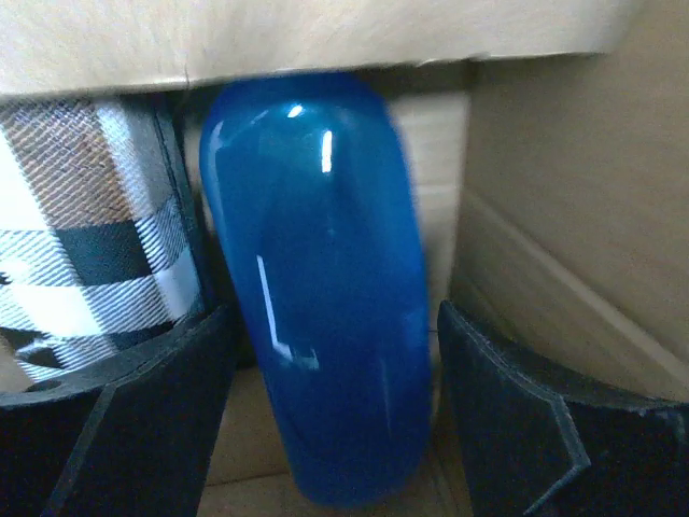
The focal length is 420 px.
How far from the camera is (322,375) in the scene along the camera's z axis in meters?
0.129

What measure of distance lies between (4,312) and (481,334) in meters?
0.120

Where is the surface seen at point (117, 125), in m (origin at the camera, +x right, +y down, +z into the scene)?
(-0.051, -0.028, 0.091)

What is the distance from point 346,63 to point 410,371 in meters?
0.095

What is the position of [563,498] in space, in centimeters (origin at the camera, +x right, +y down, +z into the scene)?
(3.3, 3.8, 6.5)

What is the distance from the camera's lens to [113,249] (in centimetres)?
10.1

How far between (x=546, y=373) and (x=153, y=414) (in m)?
0.080

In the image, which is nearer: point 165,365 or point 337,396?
point 165,365

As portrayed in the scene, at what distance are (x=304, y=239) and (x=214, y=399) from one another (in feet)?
0.179

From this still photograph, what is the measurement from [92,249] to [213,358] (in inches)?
1.71

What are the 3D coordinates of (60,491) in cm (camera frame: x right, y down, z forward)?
(-4.4, 3.5, 6.3)

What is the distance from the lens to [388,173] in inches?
4.33

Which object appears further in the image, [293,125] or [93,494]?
[293,125]

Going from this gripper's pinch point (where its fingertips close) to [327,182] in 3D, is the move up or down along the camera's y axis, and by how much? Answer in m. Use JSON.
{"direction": "up", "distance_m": 0.037}

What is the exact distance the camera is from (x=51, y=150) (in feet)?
0.287

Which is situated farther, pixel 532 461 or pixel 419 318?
pixel 419 318

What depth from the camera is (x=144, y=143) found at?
0.325 feet

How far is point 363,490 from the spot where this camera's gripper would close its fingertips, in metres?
0.068

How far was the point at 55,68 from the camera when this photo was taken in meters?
0.078

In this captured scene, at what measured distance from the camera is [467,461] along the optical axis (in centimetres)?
11.1

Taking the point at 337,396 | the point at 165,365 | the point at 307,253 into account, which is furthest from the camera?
the point at 337,396

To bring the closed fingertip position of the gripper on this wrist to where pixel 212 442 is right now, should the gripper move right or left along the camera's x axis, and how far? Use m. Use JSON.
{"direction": "left", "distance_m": 0.035}

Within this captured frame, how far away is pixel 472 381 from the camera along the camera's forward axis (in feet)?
0.350

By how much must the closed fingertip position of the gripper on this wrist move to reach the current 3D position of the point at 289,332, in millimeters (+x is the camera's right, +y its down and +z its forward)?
(-13, 4, -26)

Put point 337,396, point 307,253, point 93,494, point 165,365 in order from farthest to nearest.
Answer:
1. point 337,396
2. point 307,253
3. point 165,365
4. point 93,494

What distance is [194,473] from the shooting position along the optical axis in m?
0.107
